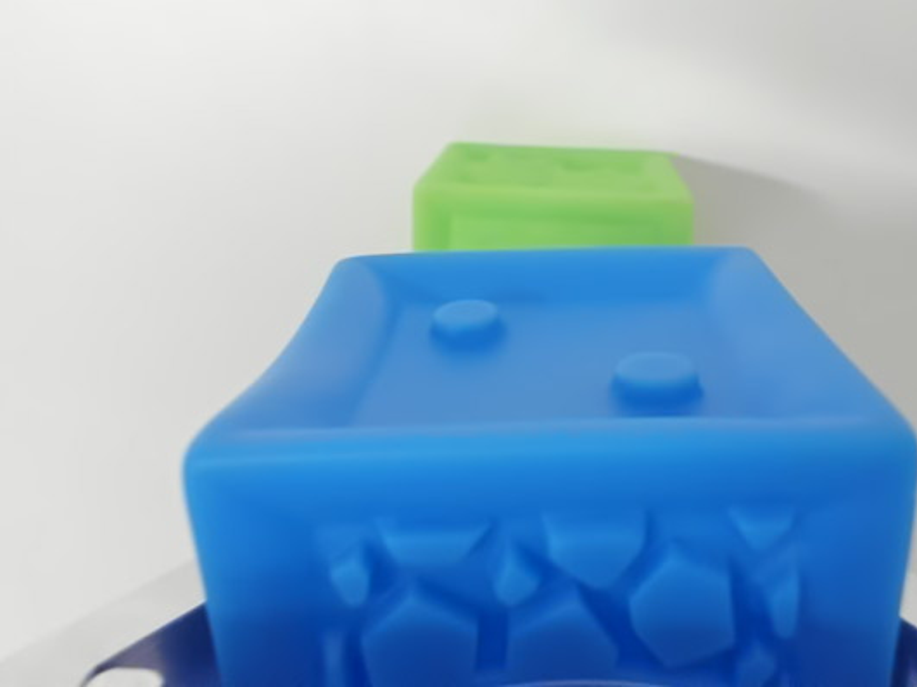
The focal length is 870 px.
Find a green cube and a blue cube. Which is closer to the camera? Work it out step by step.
Green cube: at (486, 195), depth ≈ 16.6 cm
Blue cube: at (543, 463), depth ≈ 6.8 cm
Compare the depths: 6.8 < 16.6
Closer: blue cube
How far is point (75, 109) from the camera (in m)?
0.210
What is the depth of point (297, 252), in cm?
22.0
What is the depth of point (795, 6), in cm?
20.4
